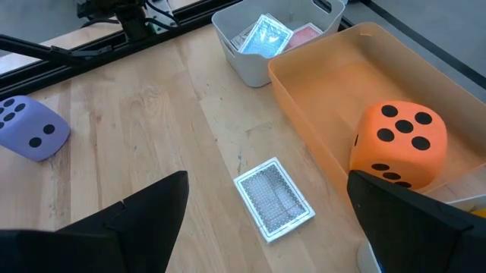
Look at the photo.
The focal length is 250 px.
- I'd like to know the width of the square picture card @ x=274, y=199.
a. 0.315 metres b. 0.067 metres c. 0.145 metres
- b
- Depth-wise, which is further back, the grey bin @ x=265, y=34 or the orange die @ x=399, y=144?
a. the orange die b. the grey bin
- b
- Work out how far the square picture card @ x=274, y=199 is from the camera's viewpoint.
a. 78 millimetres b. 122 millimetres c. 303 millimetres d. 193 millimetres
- c
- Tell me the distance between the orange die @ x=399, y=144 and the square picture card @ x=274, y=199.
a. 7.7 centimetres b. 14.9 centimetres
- b
